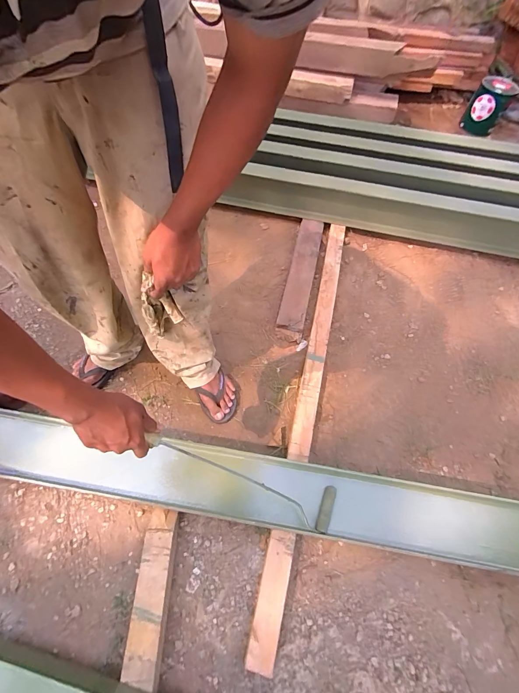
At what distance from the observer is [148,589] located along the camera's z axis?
2.231 ft

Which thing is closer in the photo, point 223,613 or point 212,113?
point 212,113

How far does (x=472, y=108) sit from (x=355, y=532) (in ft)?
6.98

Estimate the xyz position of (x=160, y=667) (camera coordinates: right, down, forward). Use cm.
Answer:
(-20.9, 67.9, 65.7)

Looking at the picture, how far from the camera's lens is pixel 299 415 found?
0.89 m

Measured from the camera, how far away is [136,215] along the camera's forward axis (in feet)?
1.67

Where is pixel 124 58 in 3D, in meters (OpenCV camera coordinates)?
(-0.164, -0.350, 0.377)

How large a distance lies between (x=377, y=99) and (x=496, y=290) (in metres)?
1.08

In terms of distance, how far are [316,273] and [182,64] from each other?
853mm

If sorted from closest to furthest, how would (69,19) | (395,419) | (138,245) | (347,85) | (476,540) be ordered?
(69,19)
(138,245)
(476,540)
(395,419)
(347,85)

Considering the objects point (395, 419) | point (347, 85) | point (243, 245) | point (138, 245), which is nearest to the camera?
point (138, 245)

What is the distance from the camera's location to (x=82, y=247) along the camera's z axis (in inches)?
22.36

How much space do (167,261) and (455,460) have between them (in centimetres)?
94.0

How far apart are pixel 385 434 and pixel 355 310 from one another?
17.69 inches

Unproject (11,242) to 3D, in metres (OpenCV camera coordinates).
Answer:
(-0.405, -0.170, 0.506)

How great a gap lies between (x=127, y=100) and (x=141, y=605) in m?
0.91

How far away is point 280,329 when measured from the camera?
104.5 centimetres

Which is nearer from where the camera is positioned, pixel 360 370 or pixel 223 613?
pixel 223 613

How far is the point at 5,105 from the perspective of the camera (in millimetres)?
379

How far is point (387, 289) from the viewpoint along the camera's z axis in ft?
3.88

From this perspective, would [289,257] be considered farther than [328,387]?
Yes

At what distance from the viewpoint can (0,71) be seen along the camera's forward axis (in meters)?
0.20

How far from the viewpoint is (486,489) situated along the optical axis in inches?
33.93
